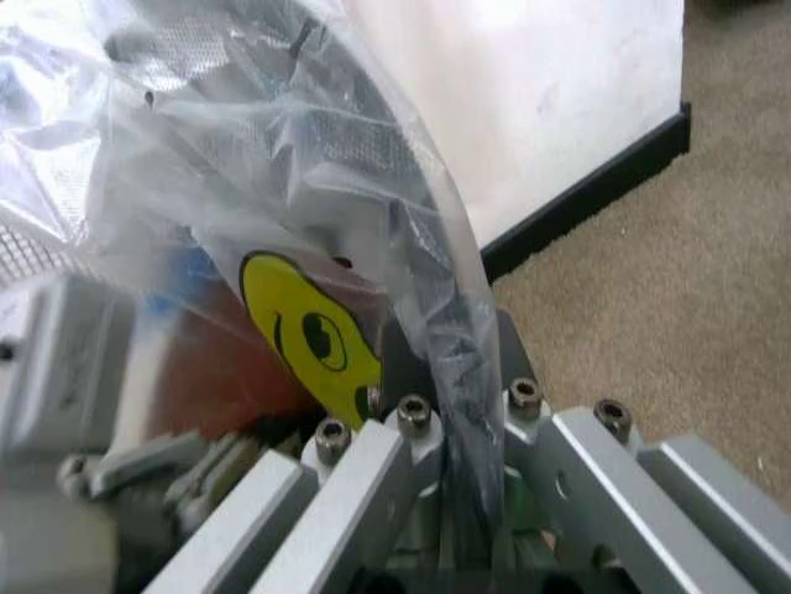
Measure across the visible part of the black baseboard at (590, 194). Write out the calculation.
Actual span ~ 4.5 cm
Opposite edges: (581, 181), (600, 208)
Apparent span = sqrt((600 - 581)**2 + (208 - 181)**2) = 33 px
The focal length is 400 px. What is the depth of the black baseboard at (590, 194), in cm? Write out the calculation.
Depth = focal length * actual span / apparent span = 400 * 4.5 / 33 = 54.5 cm
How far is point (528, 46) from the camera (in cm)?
43.3
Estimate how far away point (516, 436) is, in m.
0.087
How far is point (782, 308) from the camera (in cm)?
39.6
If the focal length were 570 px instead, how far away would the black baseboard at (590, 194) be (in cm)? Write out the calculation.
Depth = focal length * actual span / apparent span = 570 * 4.5 / 33 = 77.7 cm
